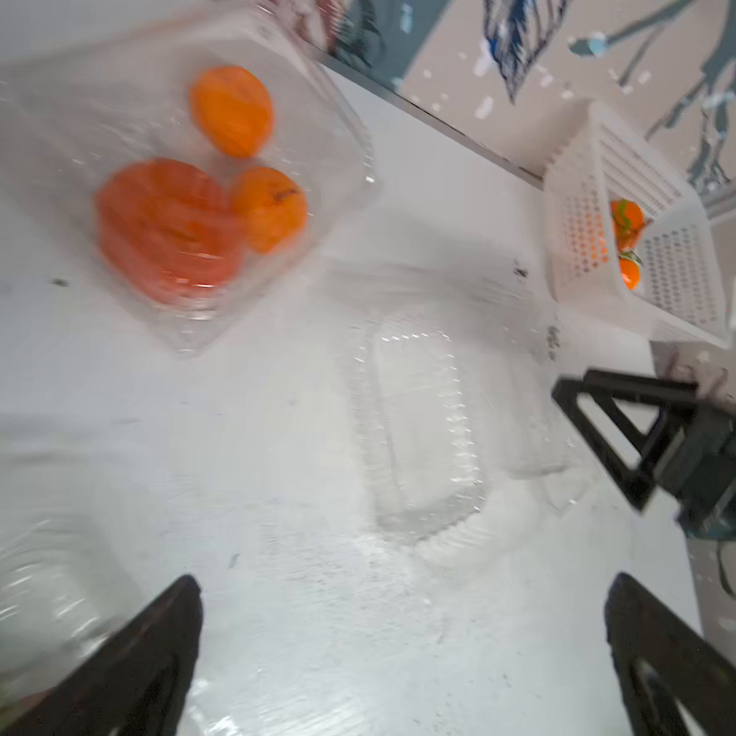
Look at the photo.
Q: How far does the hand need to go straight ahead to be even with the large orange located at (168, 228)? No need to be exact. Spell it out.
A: Seventeen centimetres
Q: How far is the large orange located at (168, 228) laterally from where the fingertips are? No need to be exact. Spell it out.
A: Thirteen centimetres to the left
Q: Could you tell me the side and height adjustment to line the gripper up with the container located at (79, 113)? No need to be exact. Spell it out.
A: Twenty-one centimetres to the left; ten centimetres up
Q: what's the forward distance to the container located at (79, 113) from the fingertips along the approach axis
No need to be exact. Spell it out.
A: Twenty-five centimetres
